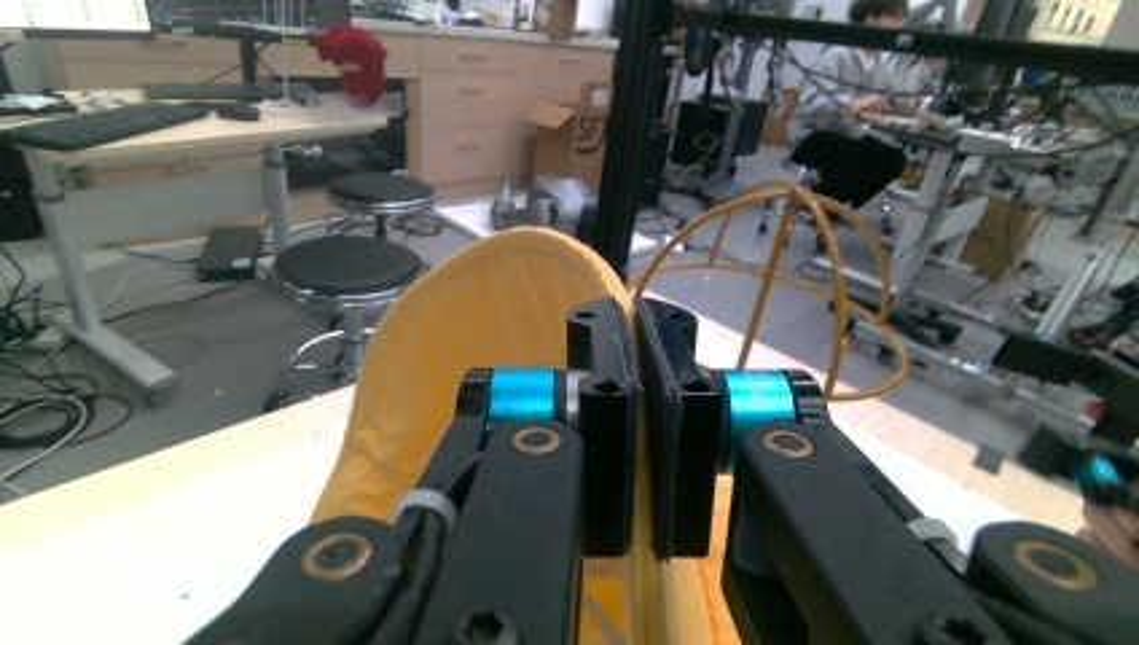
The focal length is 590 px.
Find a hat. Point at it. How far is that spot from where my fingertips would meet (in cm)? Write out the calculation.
Where the fingertips would meet: at (619, 360), depth: about 11.4 cm
Hat: at (350, 47), depth: about 154.2 cm
Forward = object depth - fingertip depth = 154.2 - 11.4 = 142.8 cm
Right of the fingertips: about -59.3 cm
Down from the fingertips: about -73.8 cm
Distance = sqrt(forward^2 + right^2 + down^2) = sqrt(142.8^2 + (-59.3)^2 + (-73.8)^2) = 171.3 cm
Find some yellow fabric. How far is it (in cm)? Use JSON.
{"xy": [476, 315], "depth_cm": 18.0}
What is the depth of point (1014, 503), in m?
0.501
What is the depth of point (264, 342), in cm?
176.0
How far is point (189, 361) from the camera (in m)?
1.637
